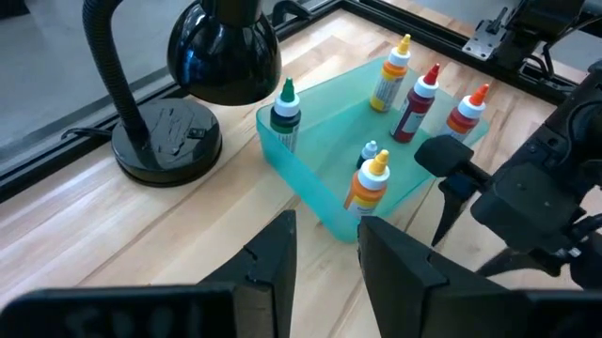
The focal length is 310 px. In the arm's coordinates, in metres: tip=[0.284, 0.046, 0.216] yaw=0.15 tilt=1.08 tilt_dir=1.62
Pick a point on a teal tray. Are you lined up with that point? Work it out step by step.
Teal tray: pixel (341, 123)
Where the gripper would land if lowered straight down: below the picture
Gap right in the picture ≈ 0.079 m
Gap up in the picture ≈ 0.295 m
Picture right, in the arm's axes = (cos(yaw), sin(yaw)) = (cos(0.15), sin(0.15)) = (0.989, 0.149)
Picture up, in the arm's axes = (-sin(yaw), cos(yaw)) = (-0.149, 0.989)
Move = gap right · picture right + gap up · picture up = 0.079 · (0.989, 0.149) + 0.295 · (-0.149, 0.989) = (0.034, 0.304) m
New position = tip + move = (0.284, 0.046) + (0.034, 0.304) = (0.318, 0.350) m
Length of the move = √(0.034² + 0.304²) = 0.306 m
Lined up (within 0.02 m)? 0.306 ≥ 0.02, so no
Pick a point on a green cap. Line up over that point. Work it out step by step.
Green cap: pixel (287, 95)
Where the gripper would land if lowered straight down: below the picture
Gap right in the picture ≈ -0.011 m
Gap up in the picture ≈ 0.220 m
Picture right, in the arm's axes = (cos(yaw), sin(yaw)) = (cos(0.15), sin(0.15)) = (0.989, 0.149)
Picture up, in the arm's axes = (-sin(yaw), cos(yaw)) = (-0.149, 0.989)
Move = gap right · picture right + gap up · picture up = -0.011 · (0.989, 0.149) + 0.220 · (-0.149, 0.989) = (-0.044, 0.216) m
New position = tip + move = (0.284, 0.046) + (-0.044, 0.216) = (0.240, 0.262) m
Length of the move = √((-0.044)² + 0.216²) = 0.220 m
Lined up to begin with (within 0.02 m)? 0.220 ≥ 0.02, so no
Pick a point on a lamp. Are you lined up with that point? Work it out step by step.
Lamp: pixel (222, 52)
Where the gripper would land if lowered straight down: below the picture
Gap right in the picture ≈ -0.080 m
Gap up in the picture ≈ 0.222 m
Picture right, in the arm's axes = (cos(yaw), sin(yaw)) = (cos(0.15), sin(0.15)) = (0.989, 0.149)
Picture up, in the arm's axes = (-sin(yaw), cos(yaw)) = (-0.149, 0.989)
Move = gap right · picture right + gap up · picture up = -0.080 · (0.989, 0.149) + 0.222 · (-0.149, 0.989) = (-0.112, 0.208) m
New position = tip + move = (0.284, 0.046) + (-0.112, 0.208) = (0.172, 0.254) m
Length of the move = √((-0.112)² + 0.208²) = 0.236 m
Lined up (within 0.02 m)? 0.236 ≥ 0.02, so no
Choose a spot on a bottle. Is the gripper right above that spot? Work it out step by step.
Bottle: pixel (419, 101)
Where the gripper would land if lowered straight down: below the picture
Gap right in the picture ≈ 0.160 m
Gap up in the picture ≈ 0.268 m
Picture right, in the arm's axes = (cos(yaw), sin(yaw)) = (cos(0.15), sin(0.15)) = (0.989, 0.149)
Picture up, in the arm's axes = (-sin(yaw), cos(yaw)) = (-0.149, 0.989)
Move = gap right · picture right + gap up · picture up = 0.160 · (0.989, 0.149) + 0.268 · (-0.149, 0.989) = (0.118, 0.289) m
New position = tip + move = (0.284, 0.046) + (0.118, 0.289) = (0.402, 0.335) m
Length of the move = √(0.118² + 0.289²) = 0.312 m
Lined up (within 0.02 m)? 0.312 ≥ 0.02, so no
